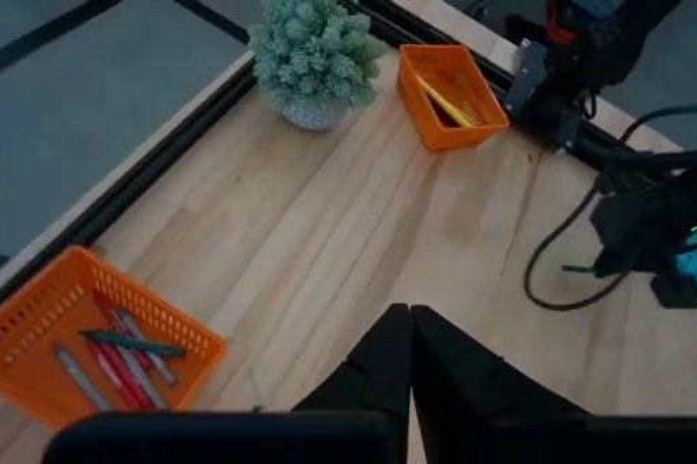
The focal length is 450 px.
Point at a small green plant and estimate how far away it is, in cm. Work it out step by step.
Pixel: (314, 47)
Edges: (256, 54), (380, 54)
Size in pixels = 380 - 256 = 124 px
True size ≈ 13.4 cm
Depth = focal length * true size / size in pixels = 450 * 13.4 / 124 = 48.6 cm
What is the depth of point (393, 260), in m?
0.518
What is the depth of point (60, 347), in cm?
37.0
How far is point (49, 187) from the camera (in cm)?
124.1
